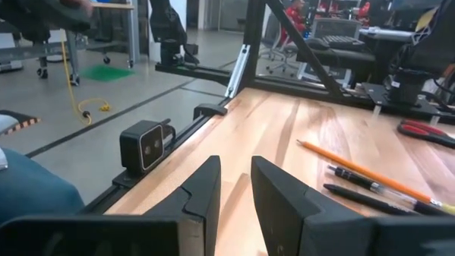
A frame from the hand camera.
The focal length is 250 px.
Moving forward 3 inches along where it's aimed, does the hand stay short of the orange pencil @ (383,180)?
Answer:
Yep
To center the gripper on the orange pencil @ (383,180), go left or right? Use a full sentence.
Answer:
To reach the orange pencil @ (383,180), the hand has to go right.
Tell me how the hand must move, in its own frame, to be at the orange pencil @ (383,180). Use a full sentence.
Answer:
The fingertips will meet the orange pencil @ (383,180) after a gripper-frame move of 8.1 inches to the right, 4.8 inches down and 6.7 inches forward.
